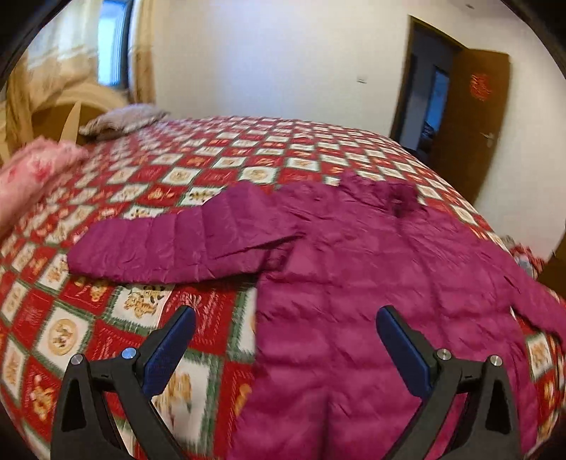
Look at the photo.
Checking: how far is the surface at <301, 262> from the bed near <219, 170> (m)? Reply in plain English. Around 0.370 m.
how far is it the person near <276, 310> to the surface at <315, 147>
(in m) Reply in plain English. I don't see the person anywhere in the frame.
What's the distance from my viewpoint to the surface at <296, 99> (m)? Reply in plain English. 1.802 m or so.
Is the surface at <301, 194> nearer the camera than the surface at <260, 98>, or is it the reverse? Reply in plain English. The surface at <301, 194> is in front.
